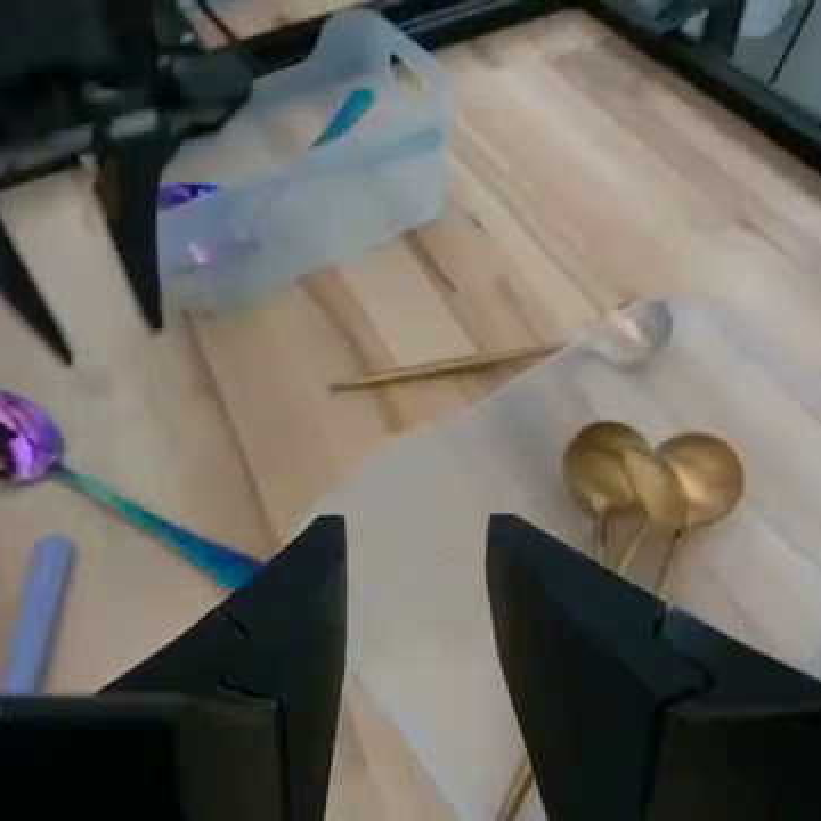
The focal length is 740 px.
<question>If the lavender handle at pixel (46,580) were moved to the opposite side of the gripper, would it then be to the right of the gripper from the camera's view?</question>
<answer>yes</answer>
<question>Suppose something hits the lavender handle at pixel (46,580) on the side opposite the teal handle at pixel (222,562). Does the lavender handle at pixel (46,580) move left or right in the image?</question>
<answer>right</answer>
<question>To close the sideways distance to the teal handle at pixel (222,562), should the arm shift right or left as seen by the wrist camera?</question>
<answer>left</answer>
